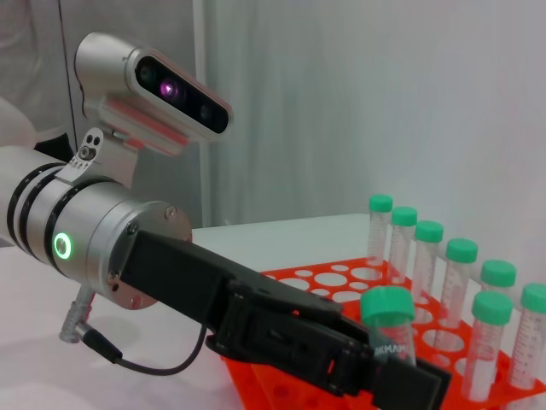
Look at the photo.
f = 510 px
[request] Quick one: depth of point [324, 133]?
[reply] That's 36.5 inches.
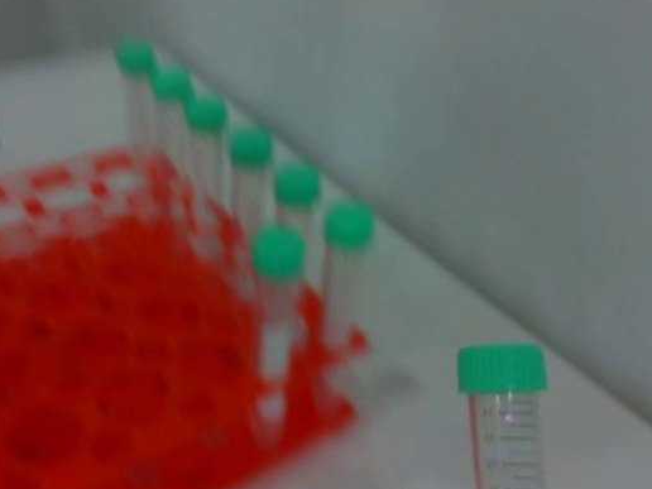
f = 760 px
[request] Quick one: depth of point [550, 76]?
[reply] That's 16.6 inches.
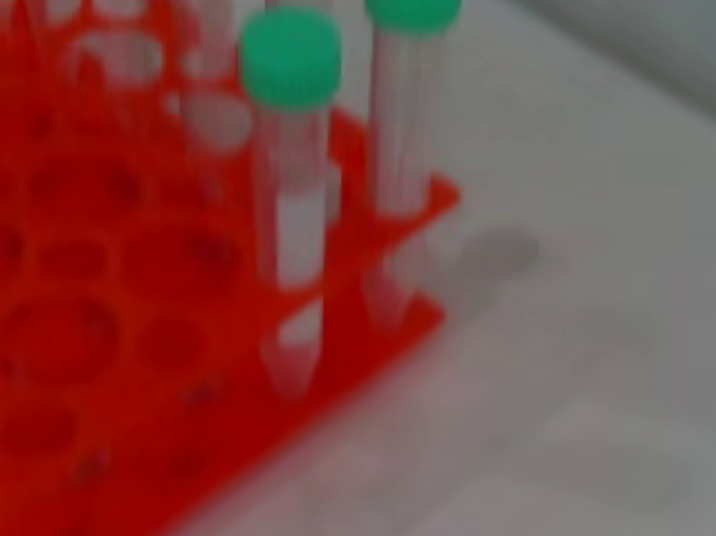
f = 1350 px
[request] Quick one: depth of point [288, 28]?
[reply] That's 12.0 inches.
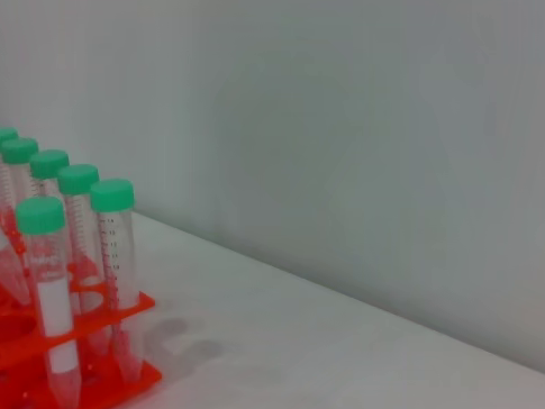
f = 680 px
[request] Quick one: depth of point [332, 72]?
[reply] That's 18.1 inches.
